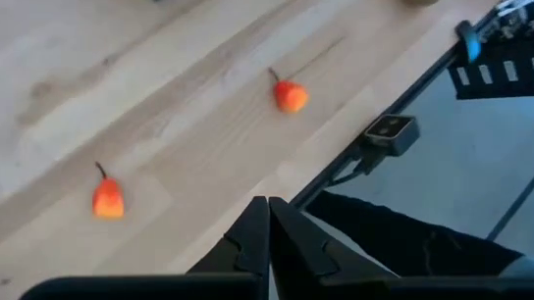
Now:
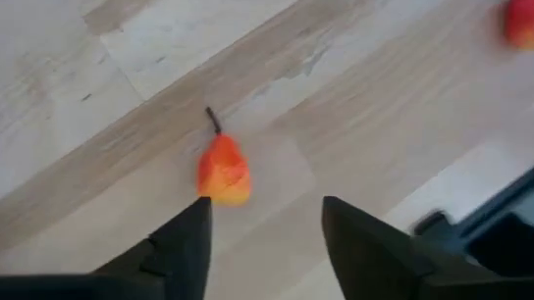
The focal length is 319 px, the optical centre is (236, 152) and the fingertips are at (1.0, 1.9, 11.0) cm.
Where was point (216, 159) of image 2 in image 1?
[101, 192]
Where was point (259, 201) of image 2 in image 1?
[136, 215]
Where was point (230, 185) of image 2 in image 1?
[110, 207]
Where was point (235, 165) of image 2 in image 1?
[112, 195]
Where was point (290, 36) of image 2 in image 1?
[145, 117]
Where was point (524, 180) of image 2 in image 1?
[309, 187]
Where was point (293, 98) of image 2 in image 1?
[151, 152]
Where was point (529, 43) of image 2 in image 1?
[289, 110]
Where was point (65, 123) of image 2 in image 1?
[4, 179]
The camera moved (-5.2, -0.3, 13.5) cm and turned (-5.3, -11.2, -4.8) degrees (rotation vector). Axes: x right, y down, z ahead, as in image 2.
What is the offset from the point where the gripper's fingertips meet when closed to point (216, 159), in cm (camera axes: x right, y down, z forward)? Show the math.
Same point in image 1: (101, 192)
Lens distortion: small
Corrected for the turn = (101, 192) rotated by (5.3, 11.2, 4.8) degrees = (169, 153)
Shift in x = 169 - 216 = -47 px
Pixels from centre = 169 - 236 = -67 px
Depth = (focal length · move right - pixels from centre · move ahead) / shift = (319 · (-5.2) - (-67) · 13.5) / (-47) = (-1658.8 - (-904.5)) / (-47) = -754.3 / (-47) = 16.0 cm
Right of the camera = (x - centre x) · depth / focal length = (216 - 236) · 16.0 / 319 = -1.0 cm
Down from the camera = (y - centre y) · depth / focal length = (159 - 152) · 16.0 / 319 = 0.4 cm
Offset = (right, down, depth) - fingertips = (-1.0, 0.4, 16.0) - (1.0, 1.9, 11.0) = (-2.0, -1.5, 5.0) cm
Between the fingers? no
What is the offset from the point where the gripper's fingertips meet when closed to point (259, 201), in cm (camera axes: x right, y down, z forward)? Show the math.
Same point in image 1: (136, 215)
Lens distortion: small
Corrected for the turn = (136, 215) rotated by (5.3, 11.2, 4.8) degrees = (199, 177)
Shift in x = 199 - 259 = -60 px
Pixels from centre = 199 - 236 = -37 px
Depth = (focal length · move right - pixels from centre · move ahead) / shift = (319 · (-5.2) - (-37) · 13.5) / (-60) = (-1658.8 - (-499.5)) / (-60) = -1159.3 / (-60) = 19.3 cm
Right of the camera = (x - centre x) · depth / focal length = (259 - 236) · 19.3 / 319 = 1.4 cm
Down from the camera = (y - centre y) · depth / focal length = (201 - 152) · 19.3 / 319 = 3.0 cm
Offset = (right, down, depth) - fingertips = (1.4, 3.0, 19.3) - (1.0, 1.9, 11.0) = (0.4, 1.1, 8.3) cm
Between the fingers? no
